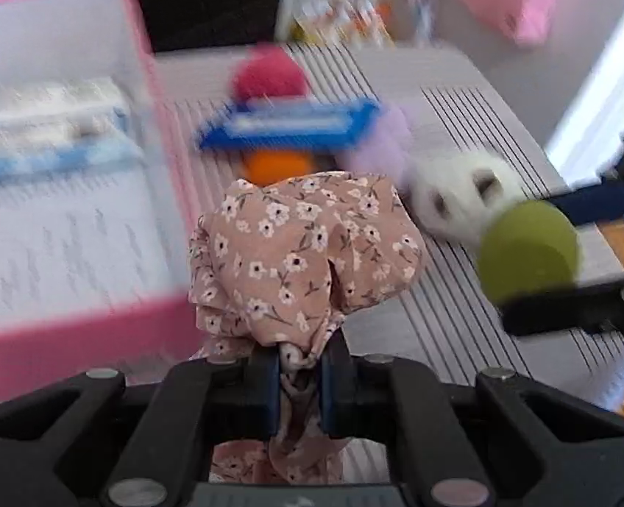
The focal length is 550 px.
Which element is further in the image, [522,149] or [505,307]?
[522,149]

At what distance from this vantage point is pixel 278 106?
42.6 cm

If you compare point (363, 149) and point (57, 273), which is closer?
point (57, 273)

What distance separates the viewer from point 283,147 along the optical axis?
0.387 m

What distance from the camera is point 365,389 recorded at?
0.354 ft

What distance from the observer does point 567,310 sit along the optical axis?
0.170 meters

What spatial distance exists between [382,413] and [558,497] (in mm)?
47

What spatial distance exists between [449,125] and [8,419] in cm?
49.3

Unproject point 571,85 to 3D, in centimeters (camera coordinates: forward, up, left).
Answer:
(96.6, 32.2, -51.7)

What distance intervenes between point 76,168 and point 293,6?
1107mm

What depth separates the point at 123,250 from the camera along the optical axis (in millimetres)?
353

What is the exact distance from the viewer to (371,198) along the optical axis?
165mm

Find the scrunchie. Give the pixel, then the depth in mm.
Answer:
(307,254), 136 mm

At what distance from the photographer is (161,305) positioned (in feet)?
0.746

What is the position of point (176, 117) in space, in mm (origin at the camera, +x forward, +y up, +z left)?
(442, 114, 114)

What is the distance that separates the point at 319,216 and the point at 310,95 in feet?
1.246

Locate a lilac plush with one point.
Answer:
[385,140]

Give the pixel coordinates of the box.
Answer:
[175, 283]

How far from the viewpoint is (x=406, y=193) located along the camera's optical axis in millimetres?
421

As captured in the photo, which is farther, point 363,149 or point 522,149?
point 522,149

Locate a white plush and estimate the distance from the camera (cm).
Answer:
(462,195), 37.7 cm

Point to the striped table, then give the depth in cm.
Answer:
[477, 99], 54.5 cm

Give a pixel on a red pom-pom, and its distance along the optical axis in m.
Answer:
[271, 77], 0.446 m
